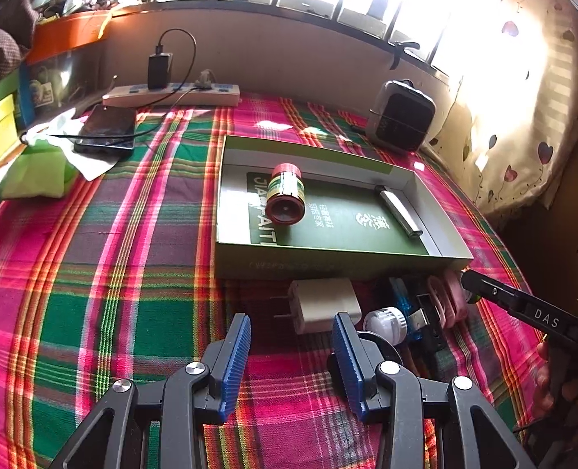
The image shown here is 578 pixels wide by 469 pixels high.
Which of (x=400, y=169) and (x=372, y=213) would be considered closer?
(x=372, y=213)

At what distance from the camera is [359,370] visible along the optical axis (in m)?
0.07

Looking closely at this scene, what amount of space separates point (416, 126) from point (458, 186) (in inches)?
6.72

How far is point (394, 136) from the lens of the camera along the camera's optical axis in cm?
41.5

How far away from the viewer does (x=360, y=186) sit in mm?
296

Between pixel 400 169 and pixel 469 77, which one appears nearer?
pixel 400 169

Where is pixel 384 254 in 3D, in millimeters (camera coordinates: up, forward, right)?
(-14, 169, 68)

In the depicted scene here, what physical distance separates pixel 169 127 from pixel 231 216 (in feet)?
0.67

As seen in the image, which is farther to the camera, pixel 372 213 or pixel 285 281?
pixel 372 213

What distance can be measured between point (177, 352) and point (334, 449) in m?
0.11

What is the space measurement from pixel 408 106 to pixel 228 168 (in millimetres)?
342

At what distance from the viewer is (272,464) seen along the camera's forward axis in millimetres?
90

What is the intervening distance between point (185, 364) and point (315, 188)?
20.9 cm

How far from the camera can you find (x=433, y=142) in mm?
608

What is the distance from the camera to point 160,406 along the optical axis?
0.06 metres

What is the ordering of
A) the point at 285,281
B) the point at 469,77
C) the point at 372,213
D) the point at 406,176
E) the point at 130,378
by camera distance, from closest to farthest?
the point at 130,378 → the point at 285,281 → the point at 372,213 → the point at 406,176 → the point at 469,77

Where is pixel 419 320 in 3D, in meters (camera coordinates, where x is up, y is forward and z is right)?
(-0.055, 0.143, 0.087)

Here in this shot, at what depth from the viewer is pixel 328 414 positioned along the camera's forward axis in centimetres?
11.7

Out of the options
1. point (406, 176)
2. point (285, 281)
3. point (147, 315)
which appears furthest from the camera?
point (406, 176)

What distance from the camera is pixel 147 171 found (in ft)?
0.74

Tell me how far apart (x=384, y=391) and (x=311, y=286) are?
0.306 feet

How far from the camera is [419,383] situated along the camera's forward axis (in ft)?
0.21

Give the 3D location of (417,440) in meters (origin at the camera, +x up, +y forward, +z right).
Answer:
(-0.049, 0.040, 0.032)
